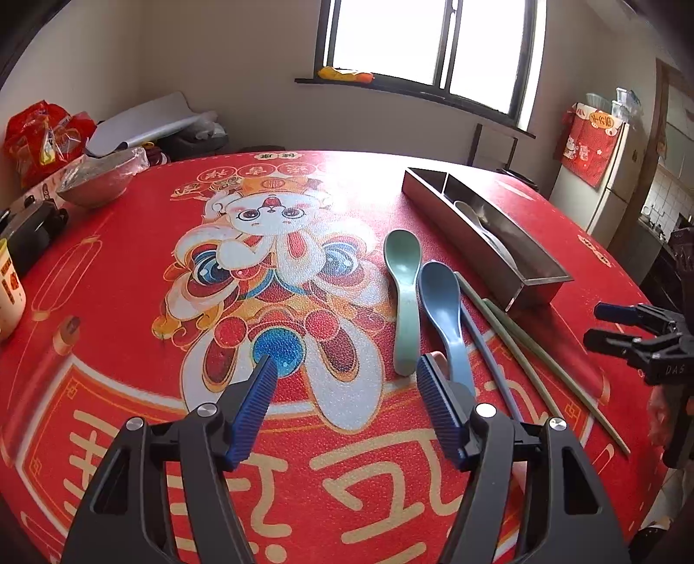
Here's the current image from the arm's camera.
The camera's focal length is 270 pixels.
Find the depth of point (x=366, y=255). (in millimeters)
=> around 255 millimeters
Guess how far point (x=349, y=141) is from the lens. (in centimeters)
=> around 117.6 centimeters
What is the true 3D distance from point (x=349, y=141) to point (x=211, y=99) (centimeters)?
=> around 70.9 centimeters
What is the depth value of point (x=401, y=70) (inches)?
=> around 41.8 inches
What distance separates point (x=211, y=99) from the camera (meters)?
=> around 0.877 meters
